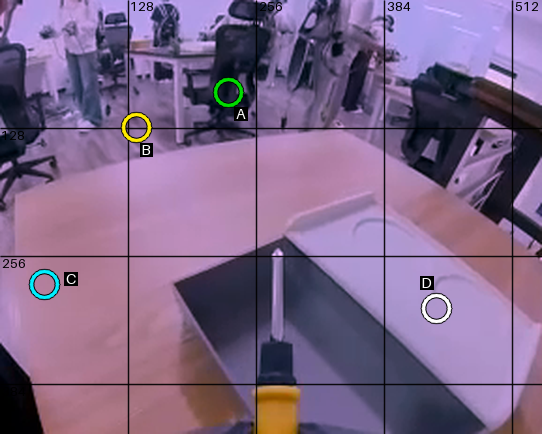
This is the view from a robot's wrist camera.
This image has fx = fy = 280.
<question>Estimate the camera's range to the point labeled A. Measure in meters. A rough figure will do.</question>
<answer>Roughly 2.3 m from the viewpoint.</answer>
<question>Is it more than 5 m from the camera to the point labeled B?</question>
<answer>no</answer>
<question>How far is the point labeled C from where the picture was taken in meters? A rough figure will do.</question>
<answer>I'd estimate 0.3 m.</answer>
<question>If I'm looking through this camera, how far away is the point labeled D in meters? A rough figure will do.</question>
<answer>It's about 0.2 m away.</answer>
